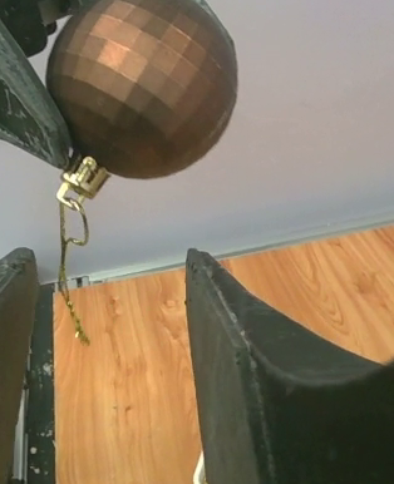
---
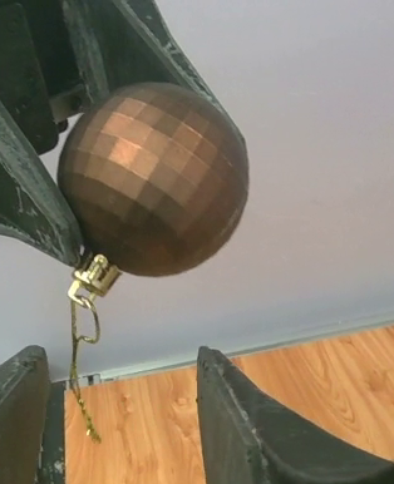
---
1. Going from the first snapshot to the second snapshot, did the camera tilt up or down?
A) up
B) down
A)
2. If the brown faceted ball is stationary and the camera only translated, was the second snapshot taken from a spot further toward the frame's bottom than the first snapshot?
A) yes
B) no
B)
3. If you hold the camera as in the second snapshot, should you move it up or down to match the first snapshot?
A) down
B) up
A)
